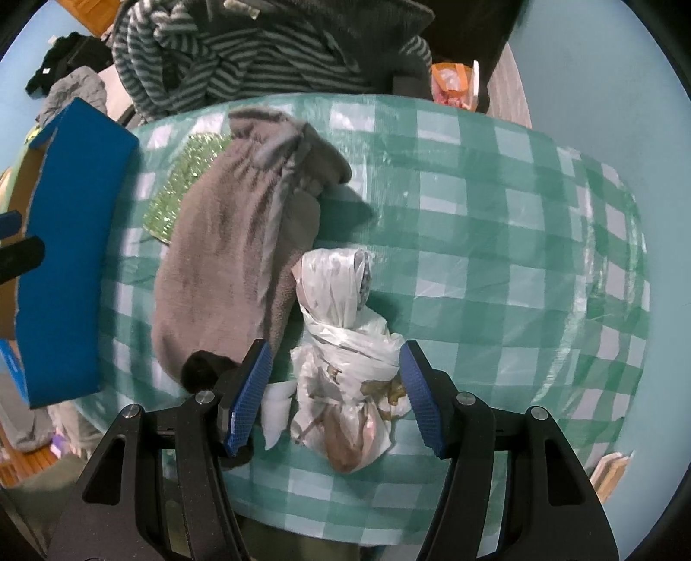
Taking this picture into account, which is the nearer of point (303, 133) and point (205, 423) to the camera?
point (205, 423)

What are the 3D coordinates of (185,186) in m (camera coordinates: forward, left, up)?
(0.181, 0.121, 0.075)

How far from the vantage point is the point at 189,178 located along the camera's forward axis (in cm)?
18.2

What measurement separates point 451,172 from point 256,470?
11.05 inches

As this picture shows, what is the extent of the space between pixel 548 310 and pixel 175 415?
23.1 centimetres

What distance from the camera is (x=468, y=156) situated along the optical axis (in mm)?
172

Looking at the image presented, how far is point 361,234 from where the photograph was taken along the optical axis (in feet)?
0.582

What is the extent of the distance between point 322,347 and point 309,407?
0.045 meters

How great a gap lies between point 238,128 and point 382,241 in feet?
0.389

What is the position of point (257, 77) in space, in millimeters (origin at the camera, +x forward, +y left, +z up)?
(334, 127, 333)

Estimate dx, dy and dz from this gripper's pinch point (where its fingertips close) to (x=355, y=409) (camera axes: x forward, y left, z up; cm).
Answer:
(0.8, -1.0, -3.7)

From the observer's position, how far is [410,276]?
0.171m

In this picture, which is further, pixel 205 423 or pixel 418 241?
pixel 418 241

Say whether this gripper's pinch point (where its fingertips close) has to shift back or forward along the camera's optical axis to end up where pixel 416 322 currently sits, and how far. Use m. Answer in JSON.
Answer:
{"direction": "forward", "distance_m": 0.039}

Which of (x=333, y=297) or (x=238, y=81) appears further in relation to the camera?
(x=238, y=81)

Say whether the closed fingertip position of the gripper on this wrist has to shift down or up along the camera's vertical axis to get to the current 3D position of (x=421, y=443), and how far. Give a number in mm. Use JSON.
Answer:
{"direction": "down", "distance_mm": 82}

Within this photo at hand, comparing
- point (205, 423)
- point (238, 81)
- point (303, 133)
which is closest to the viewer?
point (205, 423)

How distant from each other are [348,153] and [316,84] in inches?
10.28

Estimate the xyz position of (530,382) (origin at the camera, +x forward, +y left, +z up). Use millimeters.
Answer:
(149, -148, -78)

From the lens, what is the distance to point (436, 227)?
0.561ft

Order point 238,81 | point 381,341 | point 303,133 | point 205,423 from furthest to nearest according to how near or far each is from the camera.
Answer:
point 238,81, point 381,341, point 303,133, point 205,423

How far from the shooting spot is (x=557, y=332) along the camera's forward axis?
0.149 m

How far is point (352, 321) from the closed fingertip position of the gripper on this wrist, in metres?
0.018

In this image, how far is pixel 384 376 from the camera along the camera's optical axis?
0.138 metres

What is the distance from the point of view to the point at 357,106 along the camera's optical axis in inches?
7.36

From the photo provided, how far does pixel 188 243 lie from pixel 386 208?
0.432ft

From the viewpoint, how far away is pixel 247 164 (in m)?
0.136
